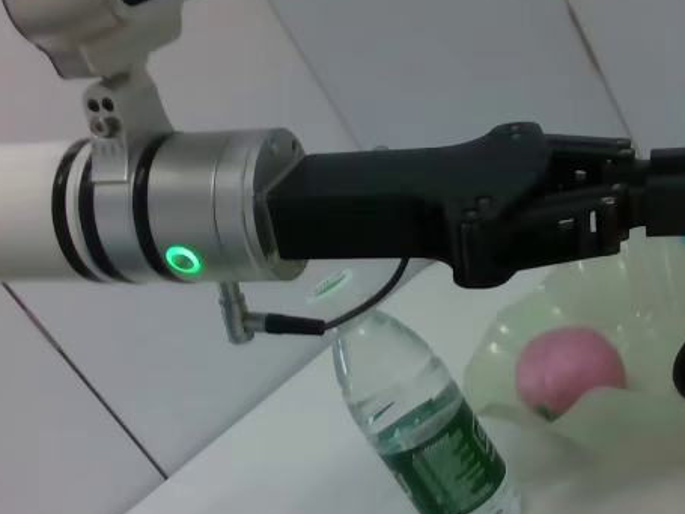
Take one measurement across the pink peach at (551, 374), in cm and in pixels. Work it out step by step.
Real size ≈ 6.4 cm
Endpoints: (518, 389), (613, 347)
Apparent size = √((613 - 518)² + (389 - 347)²) = 104 px
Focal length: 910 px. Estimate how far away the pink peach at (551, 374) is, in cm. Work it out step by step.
Depth = focal length × real size / apparent size = 910 × 6.4 / 104 = 56.0 cm
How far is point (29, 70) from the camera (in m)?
0.853
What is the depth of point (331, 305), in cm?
48.5
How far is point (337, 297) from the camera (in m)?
0.484
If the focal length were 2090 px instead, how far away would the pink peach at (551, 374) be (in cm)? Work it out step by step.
Depth = focal length × real size / apparent size = 2090 × 6.4 / 104 = 128.6 cm
